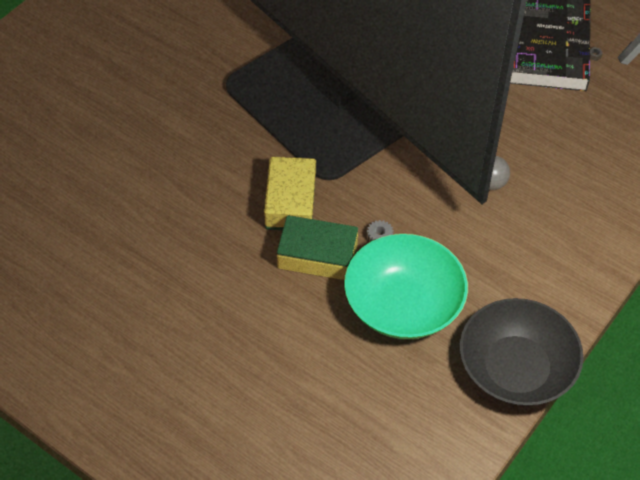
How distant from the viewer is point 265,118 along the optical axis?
1.579 m

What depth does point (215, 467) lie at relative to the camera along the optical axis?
131.1cm

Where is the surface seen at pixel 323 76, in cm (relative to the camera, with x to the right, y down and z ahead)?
(0.4, -20.8, 157.6)

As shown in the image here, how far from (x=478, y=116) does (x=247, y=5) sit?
512 millimetres

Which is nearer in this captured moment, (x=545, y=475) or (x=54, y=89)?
(x=54, y=89)

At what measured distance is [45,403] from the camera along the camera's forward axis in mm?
1353

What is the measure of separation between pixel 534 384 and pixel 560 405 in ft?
3.302

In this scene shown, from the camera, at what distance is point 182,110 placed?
1.599m

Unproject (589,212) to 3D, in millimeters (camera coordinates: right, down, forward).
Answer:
(329, -34, 1510)

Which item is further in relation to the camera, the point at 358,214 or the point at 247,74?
the point at 247,74

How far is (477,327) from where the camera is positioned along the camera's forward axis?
1.388 meters

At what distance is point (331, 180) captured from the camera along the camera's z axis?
1.535m

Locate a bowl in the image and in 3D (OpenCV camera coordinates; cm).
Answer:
(406, 286), at (10.1, 5.4, 144.1)

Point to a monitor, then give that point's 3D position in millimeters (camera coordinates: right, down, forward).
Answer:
[394, 69], at (85, -194, 1406)

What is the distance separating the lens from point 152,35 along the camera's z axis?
5.497 feet

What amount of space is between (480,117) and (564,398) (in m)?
1.154

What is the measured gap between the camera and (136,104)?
5.262 ft

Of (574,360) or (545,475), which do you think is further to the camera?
(545,475)

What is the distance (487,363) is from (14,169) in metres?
0.631
